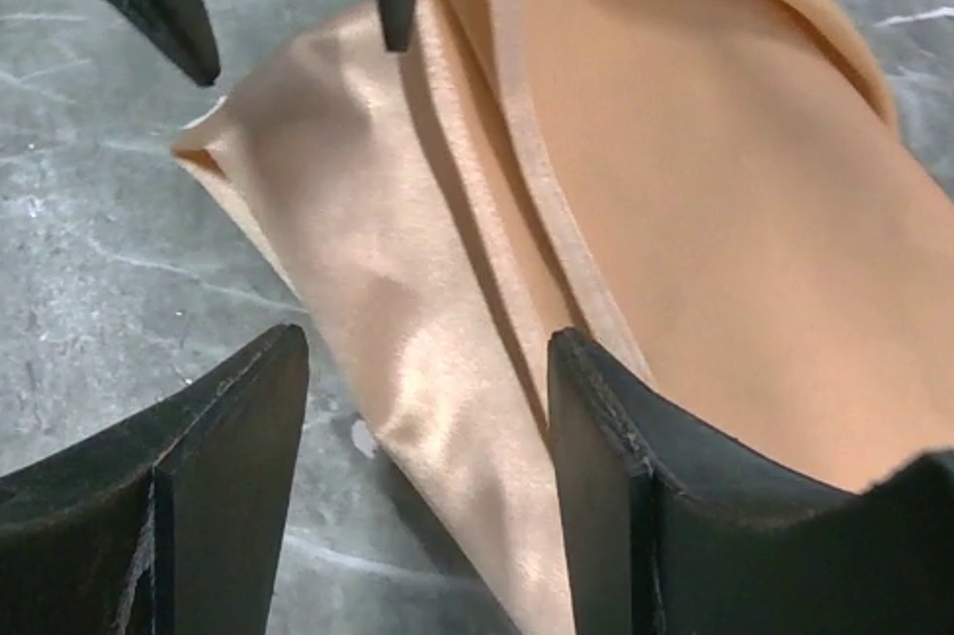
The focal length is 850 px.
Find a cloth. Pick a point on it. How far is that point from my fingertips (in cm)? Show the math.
Where the fingertips would meet: at (426, 349), depth: about 14.9 cm
Cloth: at (618, 167), depth: about 20.6 cm
Ahead = object depth - fingertip depth = 20.6 - 14.9 = 5.7 cm
Right of the fingertips: about 4.4 cm
Down from the fingertips: about -3.7 cm
Distance = sqrt(ahead^2 + right^2 + down^2) = sqrt(5.7^2 + 4.4^2 + (-3.7)^2) = 8.1 cm
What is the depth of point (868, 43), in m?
0.23
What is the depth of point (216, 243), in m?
0.20
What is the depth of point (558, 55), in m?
0.21
